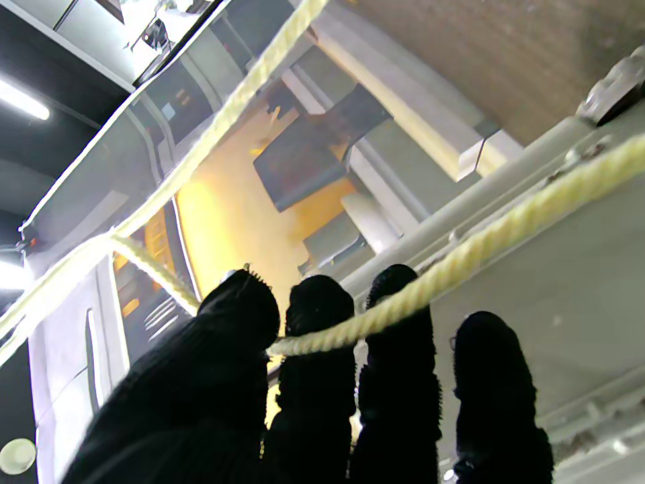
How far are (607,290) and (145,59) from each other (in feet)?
14.563

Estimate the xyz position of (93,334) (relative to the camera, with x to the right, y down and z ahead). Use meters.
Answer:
(-0.496, 0.200, 0.762)

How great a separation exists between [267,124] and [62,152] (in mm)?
3444

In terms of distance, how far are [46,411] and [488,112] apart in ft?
3.383

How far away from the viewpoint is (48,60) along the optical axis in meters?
3.303

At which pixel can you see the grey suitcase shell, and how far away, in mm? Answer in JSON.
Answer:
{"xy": [596, 269], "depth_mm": 204}

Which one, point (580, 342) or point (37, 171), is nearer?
point (580, 342)

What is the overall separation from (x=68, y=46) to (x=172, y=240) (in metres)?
3.832

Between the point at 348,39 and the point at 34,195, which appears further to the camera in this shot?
the point at 34,195

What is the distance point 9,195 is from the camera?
115.73 inches

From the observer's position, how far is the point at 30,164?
3.063 m

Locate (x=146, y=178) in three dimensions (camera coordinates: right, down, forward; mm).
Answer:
(-432, -155, 892)

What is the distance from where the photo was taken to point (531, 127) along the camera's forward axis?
1.373ft

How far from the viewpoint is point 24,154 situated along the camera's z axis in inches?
119.26

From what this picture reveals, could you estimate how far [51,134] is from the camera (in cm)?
322.4

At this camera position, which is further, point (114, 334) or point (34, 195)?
point (34, 195)

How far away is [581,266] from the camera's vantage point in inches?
8.16

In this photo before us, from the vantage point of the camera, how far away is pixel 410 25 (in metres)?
0.537

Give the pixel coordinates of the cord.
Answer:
[496, 235]
